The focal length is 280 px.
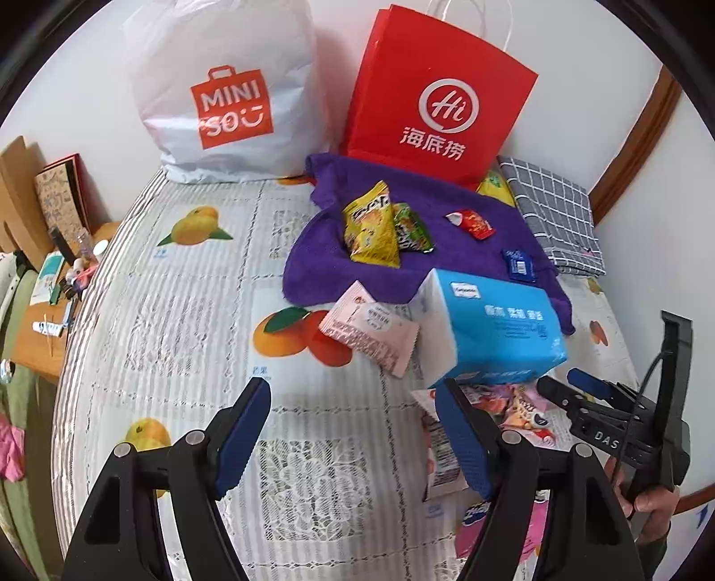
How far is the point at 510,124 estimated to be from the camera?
28.5cm

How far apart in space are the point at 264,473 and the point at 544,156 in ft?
2.354

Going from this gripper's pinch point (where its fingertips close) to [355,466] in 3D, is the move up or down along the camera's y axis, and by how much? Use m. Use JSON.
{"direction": "down", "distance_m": 0.077}

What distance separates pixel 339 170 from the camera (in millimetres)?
329

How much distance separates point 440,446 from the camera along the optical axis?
17.8cm

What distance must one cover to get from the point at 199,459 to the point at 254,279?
0.657 feet

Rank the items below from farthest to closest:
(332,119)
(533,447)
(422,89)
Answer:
(332,119)
(422,89)
(533,447)

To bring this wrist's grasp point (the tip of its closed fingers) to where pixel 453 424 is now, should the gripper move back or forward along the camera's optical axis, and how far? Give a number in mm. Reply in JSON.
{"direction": "back", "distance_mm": 40}

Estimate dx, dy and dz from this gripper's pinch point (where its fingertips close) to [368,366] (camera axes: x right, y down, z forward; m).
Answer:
(0.014, 0.011, 0.093)

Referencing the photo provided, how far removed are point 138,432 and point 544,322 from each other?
1.198 feet

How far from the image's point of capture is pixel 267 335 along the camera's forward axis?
0.216m

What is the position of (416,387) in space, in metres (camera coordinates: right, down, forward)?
(0.054, 0.065, 0.223)

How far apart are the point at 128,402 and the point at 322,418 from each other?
6.27 inches

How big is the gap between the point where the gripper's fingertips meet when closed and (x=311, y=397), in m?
0.081

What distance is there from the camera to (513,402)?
198 millimetres

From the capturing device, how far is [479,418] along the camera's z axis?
0.080 metres

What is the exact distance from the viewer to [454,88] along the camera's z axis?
24.7 cm

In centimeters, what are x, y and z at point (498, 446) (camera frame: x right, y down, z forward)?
(4.4, 4.1, 6.7)

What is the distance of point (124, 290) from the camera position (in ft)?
0.656

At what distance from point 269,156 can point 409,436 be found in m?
0.338

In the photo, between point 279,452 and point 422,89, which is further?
point 422,89

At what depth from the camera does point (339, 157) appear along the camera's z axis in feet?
1.088

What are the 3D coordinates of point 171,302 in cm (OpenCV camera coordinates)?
(-16.2, -0.8, 20.9)

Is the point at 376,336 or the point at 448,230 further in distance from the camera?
the point at 448,230

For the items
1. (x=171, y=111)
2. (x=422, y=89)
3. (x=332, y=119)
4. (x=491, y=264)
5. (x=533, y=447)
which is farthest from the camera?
(x=332, y=119)

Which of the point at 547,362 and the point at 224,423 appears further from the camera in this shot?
the point at 547,362

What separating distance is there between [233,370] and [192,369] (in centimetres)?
3.5
